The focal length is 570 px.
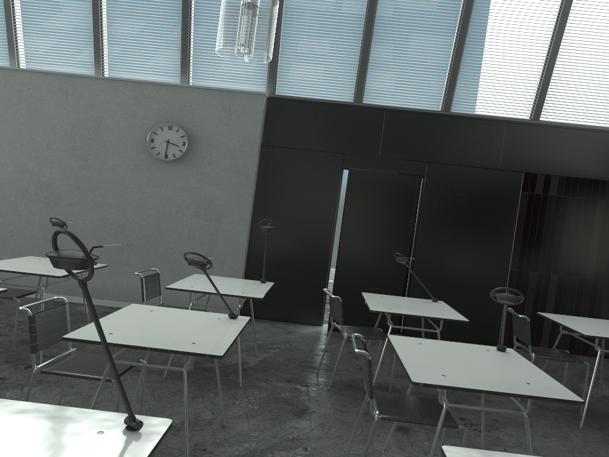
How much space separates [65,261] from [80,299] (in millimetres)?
5465

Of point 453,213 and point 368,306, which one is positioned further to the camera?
point 453,213

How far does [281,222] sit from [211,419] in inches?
130

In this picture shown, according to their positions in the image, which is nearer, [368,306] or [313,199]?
[368,306]

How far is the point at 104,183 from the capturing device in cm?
630

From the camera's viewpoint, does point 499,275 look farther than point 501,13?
Yes

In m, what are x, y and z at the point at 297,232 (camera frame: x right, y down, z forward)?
(-0.08, 0.04, 6.46)

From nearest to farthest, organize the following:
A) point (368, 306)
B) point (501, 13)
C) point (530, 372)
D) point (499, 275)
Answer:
point (530, 372) < point (368, 306) < point (501, 13) < point (499, 275)

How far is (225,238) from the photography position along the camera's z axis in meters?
6.27

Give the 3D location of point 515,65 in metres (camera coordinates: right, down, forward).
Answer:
(2.30, -1.77, 6.19)

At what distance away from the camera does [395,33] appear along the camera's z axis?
613 cm

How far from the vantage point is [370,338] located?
4.26 metres

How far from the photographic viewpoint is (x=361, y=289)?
20.8ft

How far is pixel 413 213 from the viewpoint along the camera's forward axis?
6474 mm

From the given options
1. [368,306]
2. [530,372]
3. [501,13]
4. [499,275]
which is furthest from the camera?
[499,275]

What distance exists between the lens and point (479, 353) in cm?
298

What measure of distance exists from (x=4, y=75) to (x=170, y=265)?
9.25 feet

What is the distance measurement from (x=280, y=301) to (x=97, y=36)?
362cm

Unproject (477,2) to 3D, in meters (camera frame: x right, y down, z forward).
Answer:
(1.82, -2.38, 6.00)

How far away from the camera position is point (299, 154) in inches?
254

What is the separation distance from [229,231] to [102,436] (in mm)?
4799

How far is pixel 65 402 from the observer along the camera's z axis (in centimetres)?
342

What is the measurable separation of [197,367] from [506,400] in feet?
7.94
